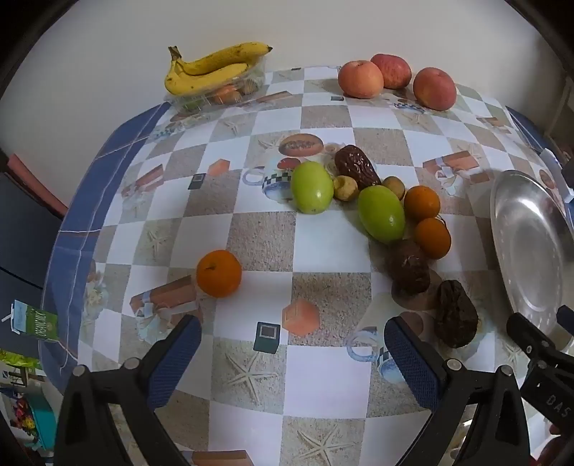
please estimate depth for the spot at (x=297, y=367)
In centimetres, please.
15.5 centimetres.

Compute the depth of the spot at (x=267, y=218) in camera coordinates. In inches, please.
8.3 inches.

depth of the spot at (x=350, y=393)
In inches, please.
5.5 inches.

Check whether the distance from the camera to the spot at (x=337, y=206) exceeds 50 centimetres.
No.

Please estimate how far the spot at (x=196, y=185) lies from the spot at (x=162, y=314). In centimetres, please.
15.6 centimetres.

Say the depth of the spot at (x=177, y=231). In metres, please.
0.224 metres.

